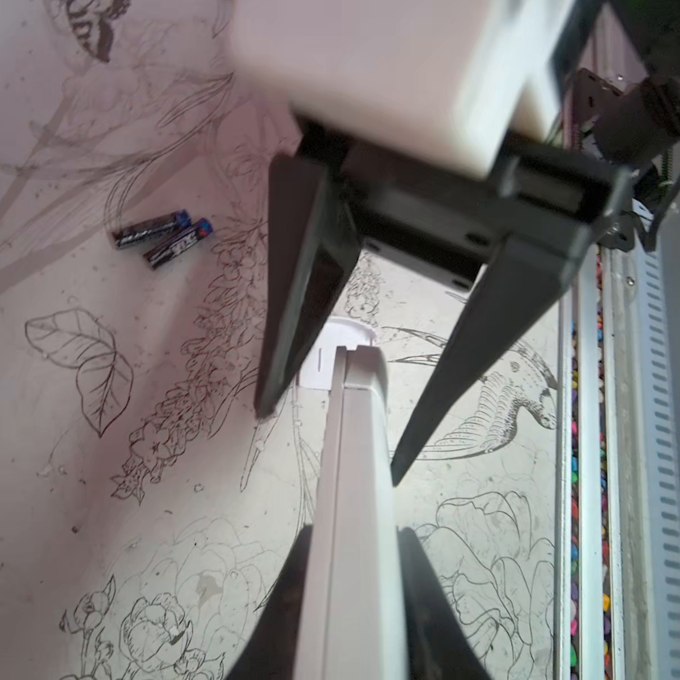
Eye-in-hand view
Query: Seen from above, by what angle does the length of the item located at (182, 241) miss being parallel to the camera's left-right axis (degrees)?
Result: 43
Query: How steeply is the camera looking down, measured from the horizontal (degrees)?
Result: 68
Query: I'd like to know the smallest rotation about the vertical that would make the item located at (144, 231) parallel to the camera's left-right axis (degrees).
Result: 30
